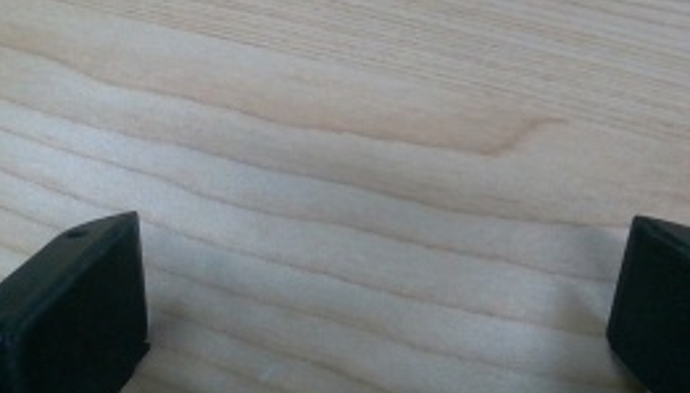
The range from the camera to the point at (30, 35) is 133 mm.
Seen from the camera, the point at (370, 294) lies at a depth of 103 mm.
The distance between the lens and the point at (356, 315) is 101 mm.
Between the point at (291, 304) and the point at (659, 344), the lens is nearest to the point at (659, 344).
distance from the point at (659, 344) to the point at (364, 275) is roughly 47 mm
